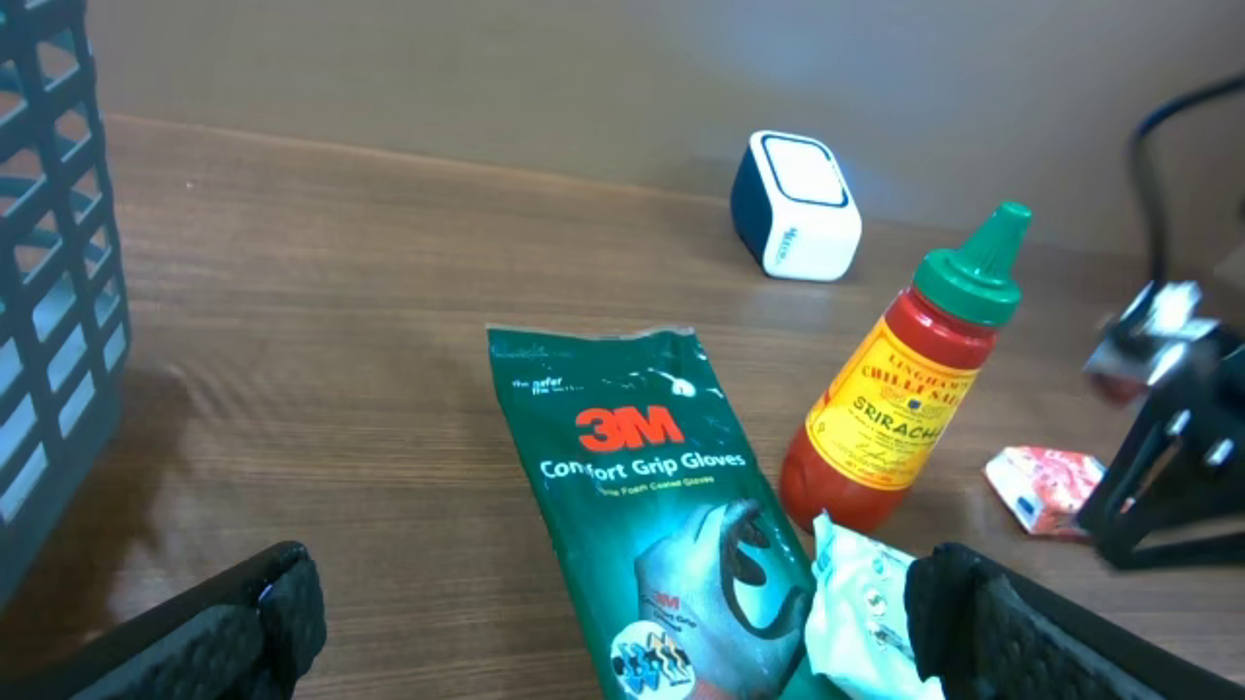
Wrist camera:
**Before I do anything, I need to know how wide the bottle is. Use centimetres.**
That'd be about 4.9 cm.

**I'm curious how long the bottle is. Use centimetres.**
Probably 18.3 cm.

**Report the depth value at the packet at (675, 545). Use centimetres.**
Roughly 28.2 cm from the viewpoint.

